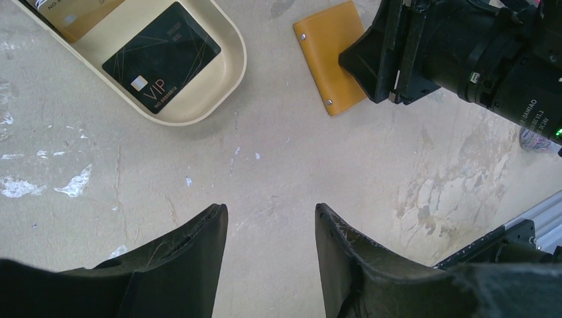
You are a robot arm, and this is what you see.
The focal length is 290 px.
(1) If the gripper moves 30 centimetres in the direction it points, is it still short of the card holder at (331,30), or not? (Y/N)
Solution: N
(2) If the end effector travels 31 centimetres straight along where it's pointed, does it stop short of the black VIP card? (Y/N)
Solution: N
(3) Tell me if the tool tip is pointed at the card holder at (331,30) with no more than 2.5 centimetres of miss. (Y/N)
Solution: N
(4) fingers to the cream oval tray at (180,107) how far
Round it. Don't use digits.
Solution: sixteen centimetres
